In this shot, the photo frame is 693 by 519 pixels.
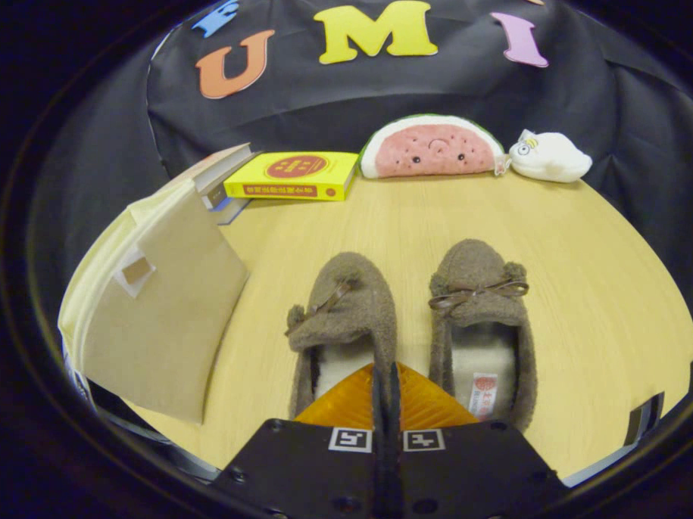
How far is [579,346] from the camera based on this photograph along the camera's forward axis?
130mm

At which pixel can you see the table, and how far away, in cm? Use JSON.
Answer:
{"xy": [585, 284], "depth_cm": 17.8}

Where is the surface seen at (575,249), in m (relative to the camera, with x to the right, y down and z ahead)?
(0.311, -0.016, 0.225)

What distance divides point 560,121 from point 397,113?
583mm

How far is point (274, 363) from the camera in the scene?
19.8 centimetres

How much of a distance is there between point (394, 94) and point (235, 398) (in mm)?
833

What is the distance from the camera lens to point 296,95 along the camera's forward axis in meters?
0.589

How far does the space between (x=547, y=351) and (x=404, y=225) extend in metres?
0.260

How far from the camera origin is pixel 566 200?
32.0 cm

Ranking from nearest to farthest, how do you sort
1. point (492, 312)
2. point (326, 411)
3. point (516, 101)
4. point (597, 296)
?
point (326, 411) < point (492, 312) < point (597, 296) < point (516, 101)

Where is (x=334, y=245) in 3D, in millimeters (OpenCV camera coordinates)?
(-17, -21, 325)

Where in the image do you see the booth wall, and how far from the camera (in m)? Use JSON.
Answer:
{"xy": [373, 95], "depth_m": 0.567}

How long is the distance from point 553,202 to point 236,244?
0.573m

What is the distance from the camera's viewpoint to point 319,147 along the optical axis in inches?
28.29

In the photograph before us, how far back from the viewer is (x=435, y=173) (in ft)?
1.443

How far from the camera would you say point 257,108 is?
0.620 m

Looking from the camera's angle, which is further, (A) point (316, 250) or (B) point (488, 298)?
(A) point (316, 250)

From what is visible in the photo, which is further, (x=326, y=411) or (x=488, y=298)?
(x=488, y=298)

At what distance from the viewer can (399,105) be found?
1.898ft
